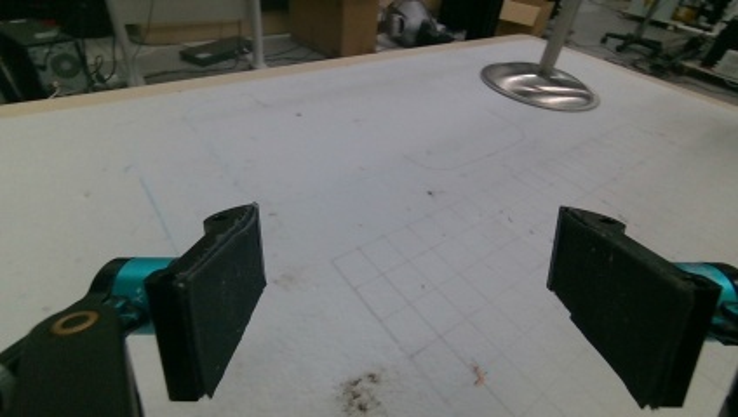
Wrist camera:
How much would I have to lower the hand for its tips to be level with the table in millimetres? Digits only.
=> 90
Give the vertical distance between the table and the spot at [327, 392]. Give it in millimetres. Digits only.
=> 0
